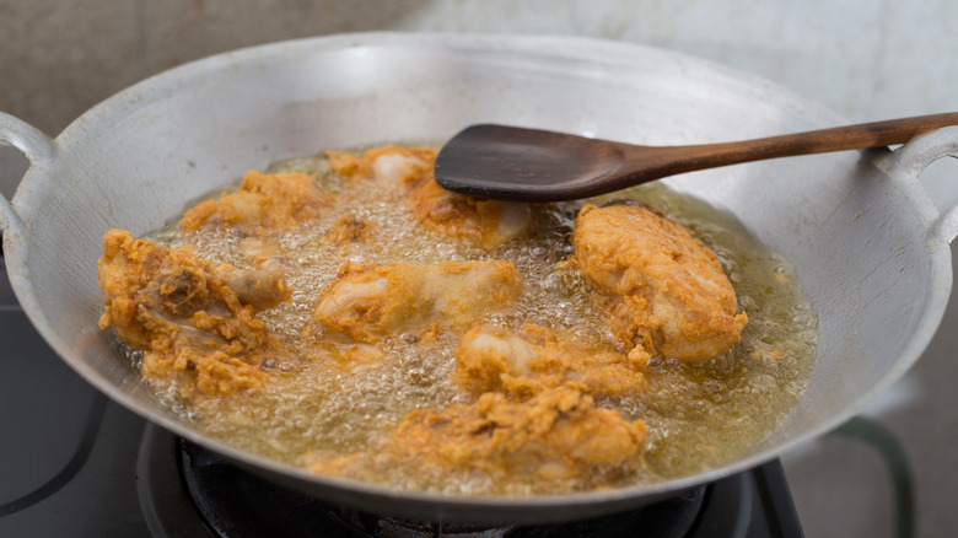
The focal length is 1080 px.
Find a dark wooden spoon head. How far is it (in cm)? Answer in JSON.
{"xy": [526, 163], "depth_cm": 43.5}
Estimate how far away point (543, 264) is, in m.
0.415
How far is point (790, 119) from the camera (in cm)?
45.5
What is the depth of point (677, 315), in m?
0.364
